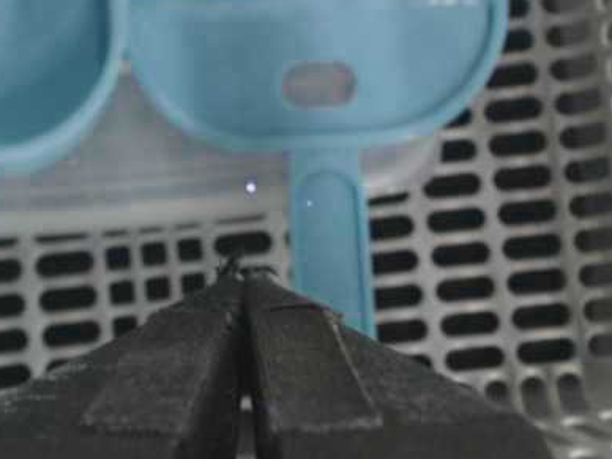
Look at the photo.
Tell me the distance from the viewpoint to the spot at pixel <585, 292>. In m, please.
Roughly 0.395 m
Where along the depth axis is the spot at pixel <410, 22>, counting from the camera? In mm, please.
Roughly 318 mm
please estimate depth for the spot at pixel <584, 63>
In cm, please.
Roughly 40.4 cm
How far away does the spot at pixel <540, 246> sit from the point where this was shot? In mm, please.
Roughly 401 mm
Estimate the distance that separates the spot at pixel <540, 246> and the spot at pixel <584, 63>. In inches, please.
Roughly 2.9 in
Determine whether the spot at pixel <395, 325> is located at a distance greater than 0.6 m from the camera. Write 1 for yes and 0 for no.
0
